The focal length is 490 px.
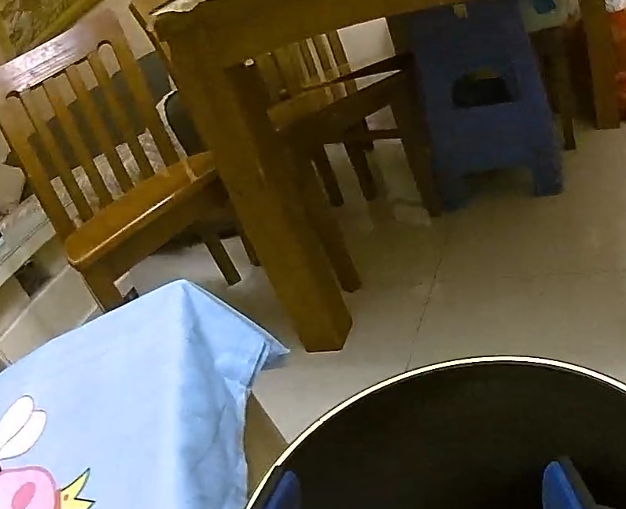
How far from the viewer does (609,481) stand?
8.62 inches

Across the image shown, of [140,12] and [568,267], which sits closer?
[568,267]

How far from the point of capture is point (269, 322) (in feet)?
4.013

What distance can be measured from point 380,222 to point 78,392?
1218 millimetres

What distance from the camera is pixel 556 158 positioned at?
1.224 meters

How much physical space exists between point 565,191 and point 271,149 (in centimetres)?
89.6

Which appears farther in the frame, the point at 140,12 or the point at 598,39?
the point at 598,39

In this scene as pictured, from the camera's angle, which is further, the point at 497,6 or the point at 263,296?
the point at 263,296

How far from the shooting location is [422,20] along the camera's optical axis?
3.821ft

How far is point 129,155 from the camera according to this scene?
1259 mm

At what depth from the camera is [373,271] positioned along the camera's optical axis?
1255 millimetres

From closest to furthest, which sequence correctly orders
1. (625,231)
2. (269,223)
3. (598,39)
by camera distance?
1. (269,223)
2. (625,231)
3. (598,39)

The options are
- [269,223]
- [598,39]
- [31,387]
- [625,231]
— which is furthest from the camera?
[598,39]

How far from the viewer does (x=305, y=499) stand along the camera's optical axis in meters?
0.256

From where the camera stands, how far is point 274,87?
1488mm

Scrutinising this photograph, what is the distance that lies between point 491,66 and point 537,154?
0.924 ft

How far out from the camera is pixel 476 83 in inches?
49.51

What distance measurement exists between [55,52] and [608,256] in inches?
58.32

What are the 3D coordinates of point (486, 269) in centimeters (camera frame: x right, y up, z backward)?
(40.6, -2.9, -109.1)

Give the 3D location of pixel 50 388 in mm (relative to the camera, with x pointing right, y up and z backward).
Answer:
(-242, -104, -379)

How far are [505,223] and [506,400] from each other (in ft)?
3.502

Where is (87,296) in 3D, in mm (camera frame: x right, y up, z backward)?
(-802, -110, -1578)

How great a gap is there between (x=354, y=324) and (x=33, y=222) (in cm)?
123.4
